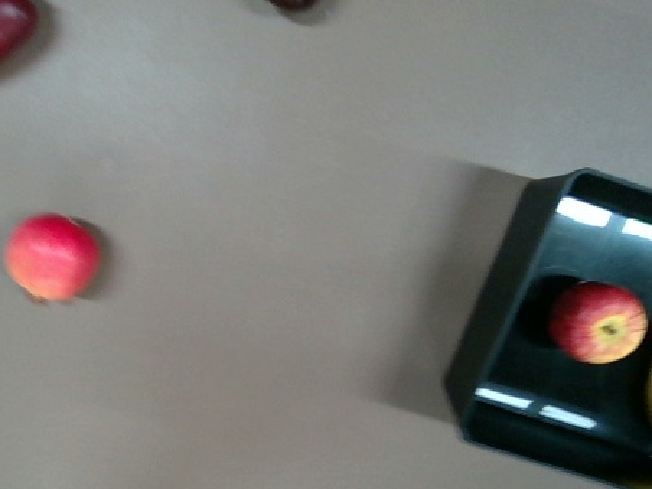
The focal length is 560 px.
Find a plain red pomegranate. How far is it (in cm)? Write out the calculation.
Pixel: (52, 251)
Edges: (19, 223), (84, 288)
Span in the image = √((84 - 19)² + (288 - 223)²) = 92 px
Actual span ≈ 8.0 cm
Distance = focal length × actual span / span in the image = 560 × 8.0 / 92 = 48.7 cm
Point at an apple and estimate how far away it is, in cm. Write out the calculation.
Pixel: (596, 323)
Edges: (597, 282), (597, 362)
Span in the image = 362 - 282 = 80 px
Actual span ≈ 7.2 cm
Distance = focal length × actual span / span in the image = 560 × 7.2 / 80 = 50.4 cm
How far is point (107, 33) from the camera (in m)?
0.51
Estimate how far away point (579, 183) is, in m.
0.48
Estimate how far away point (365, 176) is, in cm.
52.7
